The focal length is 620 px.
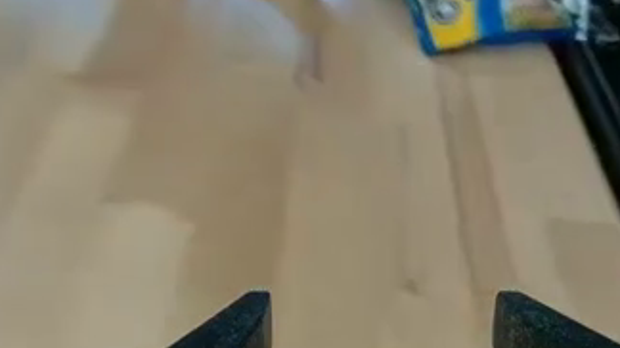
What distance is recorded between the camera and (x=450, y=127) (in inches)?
15.52

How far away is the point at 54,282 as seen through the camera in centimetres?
29.4

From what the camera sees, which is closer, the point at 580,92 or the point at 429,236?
the point at 429,236

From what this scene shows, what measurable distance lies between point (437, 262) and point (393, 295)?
32 mm

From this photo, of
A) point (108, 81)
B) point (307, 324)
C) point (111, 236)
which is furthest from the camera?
point (108, 81)

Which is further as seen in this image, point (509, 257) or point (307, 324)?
point (509, 257)

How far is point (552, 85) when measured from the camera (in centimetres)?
43.6

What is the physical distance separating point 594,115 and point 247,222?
246 millimetres

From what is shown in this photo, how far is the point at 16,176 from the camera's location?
13.51 inches

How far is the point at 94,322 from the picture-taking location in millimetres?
278

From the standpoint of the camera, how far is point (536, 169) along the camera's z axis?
0.37 m

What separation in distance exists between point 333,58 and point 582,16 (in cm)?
19.9

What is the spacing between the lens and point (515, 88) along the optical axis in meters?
0.43

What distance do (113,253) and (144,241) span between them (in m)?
0.02

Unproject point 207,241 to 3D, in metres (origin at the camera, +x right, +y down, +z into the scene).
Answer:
(-0.052, 0.035, 0.316)

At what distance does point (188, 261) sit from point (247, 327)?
226 mm

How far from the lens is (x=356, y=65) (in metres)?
0.44

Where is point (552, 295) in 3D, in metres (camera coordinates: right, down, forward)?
(0.121, 0.061, 0.303)

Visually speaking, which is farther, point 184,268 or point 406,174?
point 406,174

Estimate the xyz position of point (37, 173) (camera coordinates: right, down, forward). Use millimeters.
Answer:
(-151, 0, 346)

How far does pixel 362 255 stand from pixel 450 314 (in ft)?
0.17

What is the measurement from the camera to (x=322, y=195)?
1.126 feet

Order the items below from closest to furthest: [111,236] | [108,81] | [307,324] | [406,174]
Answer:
[307,324]
[111,236]
[406,174]
[108,81]
